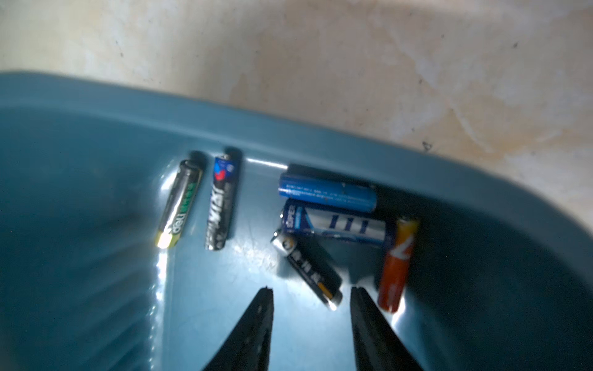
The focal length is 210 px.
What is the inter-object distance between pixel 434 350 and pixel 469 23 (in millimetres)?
125

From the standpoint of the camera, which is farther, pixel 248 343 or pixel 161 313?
pixel 161 313

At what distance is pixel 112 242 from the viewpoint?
9.1 centimetres

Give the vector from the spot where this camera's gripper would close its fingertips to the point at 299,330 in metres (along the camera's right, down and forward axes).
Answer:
(-0.007, 0.023, 0.017)

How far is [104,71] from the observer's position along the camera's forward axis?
0.101 metres

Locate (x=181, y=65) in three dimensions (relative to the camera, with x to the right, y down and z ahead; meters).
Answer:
(-0.056, -0.050, 0.096)

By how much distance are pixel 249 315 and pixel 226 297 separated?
4.8cm

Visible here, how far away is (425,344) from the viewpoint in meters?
0.094

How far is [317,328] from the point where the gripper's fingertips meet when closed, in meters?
0.026

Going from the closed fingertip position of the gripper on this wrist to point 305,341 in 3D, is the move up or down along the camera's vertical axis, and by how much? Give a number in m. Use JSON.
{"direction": "down", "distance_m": 0.029}

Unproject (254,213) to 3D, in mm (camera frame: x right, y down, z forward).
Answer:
(-23, 14, 103)

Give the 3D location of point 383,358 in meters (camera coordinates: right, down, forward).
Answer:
(0.023, 0.046, 0.059)

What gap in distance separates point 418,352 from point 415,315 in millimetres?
15

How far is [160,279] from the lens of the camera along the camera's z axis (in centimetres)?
11.8

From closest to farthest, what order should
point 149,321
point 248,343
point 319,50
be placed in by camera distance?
1. point 248,343
2. point 319,50
3. point 149,321

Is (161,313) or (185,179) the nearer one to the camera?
(185,179)

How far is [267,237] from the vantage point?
104 mm

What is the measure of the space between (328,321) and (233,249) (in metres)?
0.060

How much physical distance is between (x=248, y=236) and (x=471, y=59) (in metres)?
0.121

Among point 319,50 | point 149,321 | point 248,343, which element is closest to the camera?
point 248,343

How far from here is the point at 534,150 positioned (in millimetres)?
86

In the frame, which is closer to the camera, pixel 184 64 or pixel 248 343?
pixel 248 343

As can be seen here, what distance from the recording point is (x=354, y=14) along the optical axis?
85mm

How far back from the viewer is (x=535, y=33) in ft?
0.260

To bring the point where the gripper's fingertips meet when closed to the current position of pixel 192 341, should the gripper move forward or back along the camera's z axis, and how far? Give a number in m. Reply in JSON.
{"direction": "forward", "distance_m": 0.026}

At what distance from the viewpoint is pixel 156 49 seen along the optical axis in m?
0.096

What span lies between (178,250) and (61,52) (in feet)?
0.354
